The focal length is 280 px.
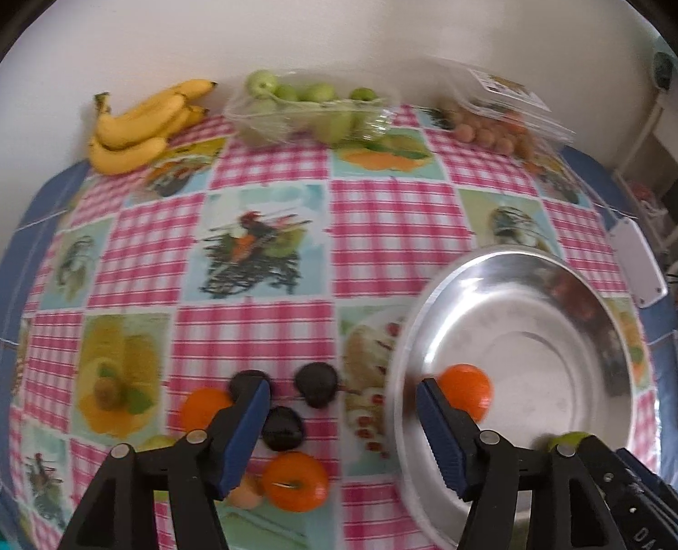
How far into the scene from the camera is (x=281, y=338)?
18.1 cm

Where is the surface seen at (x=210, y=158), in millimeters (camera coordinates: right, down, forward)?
(-148, -140, 285)

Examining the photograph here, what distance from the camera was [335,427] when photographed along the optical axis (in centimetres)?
15.3

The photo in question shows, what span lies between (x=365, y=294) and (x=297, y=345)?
5.9 centimetres

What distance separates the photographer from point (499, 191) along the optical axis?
259mm

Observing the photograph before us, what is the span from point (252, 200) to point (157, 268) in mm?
106

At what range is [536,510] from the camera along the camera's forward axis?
0.04 meters

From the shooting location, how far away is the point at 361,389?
0.17m

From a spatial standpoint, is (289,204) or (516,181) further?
(516,181)

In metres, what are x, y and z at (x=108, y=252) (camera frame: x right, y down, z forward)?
(-0.242, -0.032, 0.221)

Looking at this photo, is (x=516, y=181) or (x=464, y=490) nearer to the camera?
(x=464, y=490)

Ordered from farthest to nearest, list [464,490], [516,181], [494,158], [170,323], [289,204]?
[494,158] > [516,181] > [289,204] > [170,323] > [464,490]

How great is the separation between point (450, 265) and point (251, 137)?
0.24 metres

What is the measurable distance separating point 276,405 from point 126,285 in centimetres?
17.7

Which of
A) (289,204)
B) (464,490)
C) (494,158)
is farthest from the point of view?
(494,158)

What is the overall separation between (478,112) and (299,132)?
7.63 inches

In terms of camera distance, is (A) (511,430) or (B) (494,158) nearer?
(A) (511,430)

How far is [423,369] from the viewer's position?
165 millimetres

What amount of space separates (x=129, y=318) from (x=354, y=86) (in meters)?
0.38

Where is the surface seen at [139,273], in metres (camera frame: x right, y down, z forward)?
(-0.180, -0.006, 0.208)

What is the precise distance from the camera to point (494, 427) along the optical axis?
0.15m

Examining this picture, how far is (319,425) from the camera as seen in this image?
15.3 cm

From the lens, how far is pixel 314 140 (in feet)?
0.93
